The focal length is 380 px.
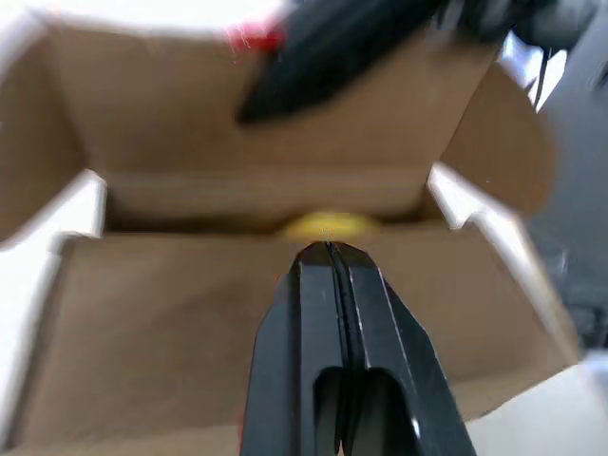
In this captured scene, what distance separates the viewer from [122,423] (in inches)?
3.70

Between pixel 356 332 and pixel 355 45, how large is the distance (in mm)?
107

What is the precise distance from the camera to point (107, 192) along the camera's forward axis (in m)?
0.163

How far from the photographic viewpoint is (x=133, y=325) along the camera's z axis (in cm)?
11.2

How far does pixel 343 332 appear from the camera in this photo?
61mm

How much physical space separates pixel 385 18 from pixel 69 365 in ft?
0.477

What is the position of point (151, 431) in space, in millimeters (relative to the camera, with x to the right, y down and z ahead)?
(-38, 51, 93)

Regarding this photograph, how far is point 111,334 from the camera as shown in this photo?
11.0 centimetres

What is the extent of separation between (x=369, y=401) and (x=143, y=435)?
0.066 meters

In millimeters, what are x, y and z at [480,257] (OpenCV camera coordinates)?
(76, 12, 162)

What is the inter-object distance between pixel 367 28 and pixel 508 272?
0.112m

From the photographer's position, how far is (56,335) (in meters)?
0.110

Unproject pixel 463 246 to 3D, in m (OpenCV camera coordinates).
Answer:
(0.070, 0.007, 0.166)

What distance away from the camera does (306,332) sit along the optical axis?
0.059 metres

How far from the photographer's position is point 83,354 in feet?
0.347

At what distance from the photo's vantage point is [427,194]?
21.6 cm
